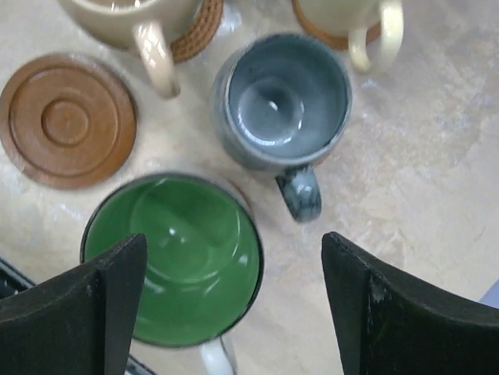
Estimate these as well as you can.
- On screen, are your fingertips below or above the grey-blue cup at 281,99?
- The fingertips appear below the grey-blue cup at 281,99 in the 2D image.
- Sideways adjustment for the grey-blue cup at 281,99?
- From here, 3.7 cm right.
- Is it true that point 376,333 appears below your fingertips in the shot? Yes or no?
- Yes.
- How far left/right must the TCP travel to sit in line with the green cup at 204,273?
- Around 2.6 cm left.
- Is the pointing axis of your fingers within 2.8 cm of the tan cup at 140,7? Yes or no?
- no
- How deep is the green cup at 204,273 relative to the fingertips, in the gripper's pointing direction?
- 6.7 cm in the pointing direction.
